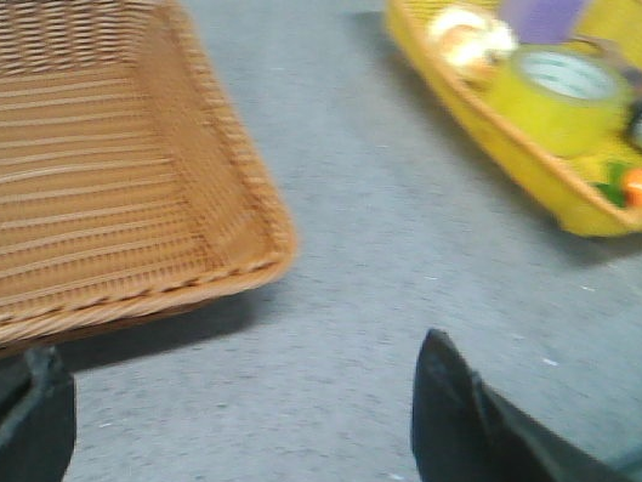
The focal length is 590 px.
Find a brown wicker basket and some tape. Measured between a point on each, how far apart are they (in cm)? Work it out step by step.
Brown wicker basket: at (70, 185), depth ≈ 41.9 cm
Tape: at (558, 94), depth ≈ 49.0 cm
Difference across the image ≈ 38.6 cm
Depth difference = 49.0 - 41.9 = 7.1 cm
Straight-line distance = sqrt(difference across the image^2 + depth difference^2) = sqrt(38.6^2 + 7.1^2) = 39.2 cm
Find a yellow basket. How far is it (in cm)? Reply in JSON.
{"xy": [558, 182], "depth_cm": 41.9}
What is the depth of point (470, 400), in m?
0.090
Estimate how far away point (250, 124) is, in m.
0.516
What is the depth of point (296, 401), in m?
0.341
